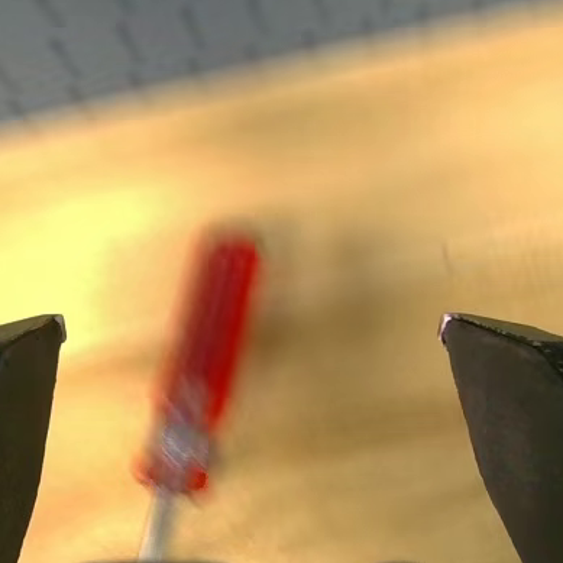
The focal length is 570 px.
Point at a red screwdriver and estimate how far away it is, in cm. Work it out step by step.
Position in the image: (194, 394)
Opposite edges: (159, 387), (226, 405)
Apparent size = √((226 − 159)² + (405 − 387)²) = 69 px
True size ≈ 2.2 cm
Depth = focal length × true size ÷ apparent size = 570 × 2.2 ÷ 69 = 18.2 cm
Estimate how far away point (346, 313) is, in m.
0.188
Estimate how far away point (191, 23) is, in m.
0.205
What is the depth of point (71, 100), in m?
0.227
